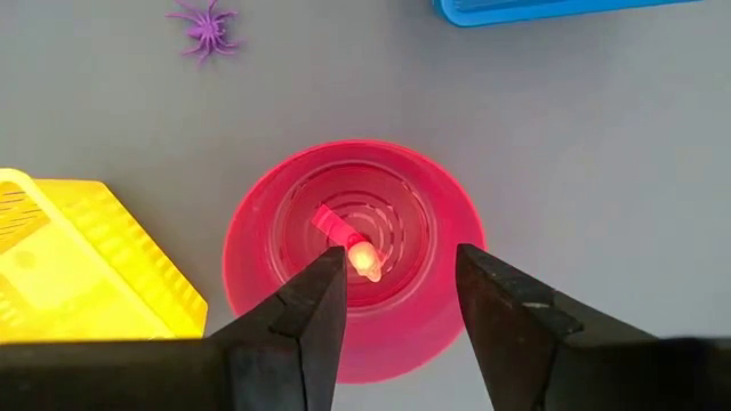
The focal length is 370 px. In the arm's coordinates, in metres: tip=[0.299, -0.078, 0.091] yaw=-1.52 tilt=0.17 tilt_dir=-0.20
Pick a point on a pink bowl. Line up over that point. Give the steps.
Pink bowl: at (384, 187)
Going straight down, the gripper lands at: (376, 204)
Gap right in the image ≈ 0.004 m
Gap up in the image ≈ 0.010 m
Image right, in the arm's axes = (cos(yaw), sin(yaw)) = (cos(-1.52), sin(-1.52)) = (0.051, -0.999)
Image up, in the arm's axes = (-sin(yaw), cos(yaw)) = (0.999, 0.051)
Move = gap right * image right + gap up * image up = 0.004 * (0.051, -0.999) + 0.010 * (0.999, 0.051) = (0.010, -0.003) m
Target = tip + move = (0.299, -0.078) + (0.010, -0.003) = (0.309, -0.081) m
Length of the move = sqrt(0.010^2 + (-0.003)^2) = 0.010 m
Lined up to begin with (within 0.02 m)? 0.010 < 0.02, so yes
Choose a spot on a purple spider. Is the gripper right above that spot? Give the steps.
Purple spider: at (207, 30)
Going straight down, the gripper lands at: (376, 204)
Gap right in the image ≈ -0.083 m
Gap up in the image ≈ 0.086 m
Image right, in the arm's axes = (cos(yaw), sin(yaw)) = (cos(-1.52), sin(-1.52)) = (0.051, -0.999)
Image up, in the arm's axes = (-sin(yaw), cos(yaw)) = (0.999, 0.051)
Move = gap right * image right + gap up * image up = -0.083 * (0.051, -0.999) + 0.086 * (0.999, 0.051) = (0.082, 0.087) m
Target = tip + move = (0.299, -0.078) + (0.082, 0.087) = (0.381, 0.009) m
Length of the move = sqrt(0.082^2 + 0.087^2) = 0.120 m
Lined up (within 0.02 m)? 0.120 >= 0.02, so no
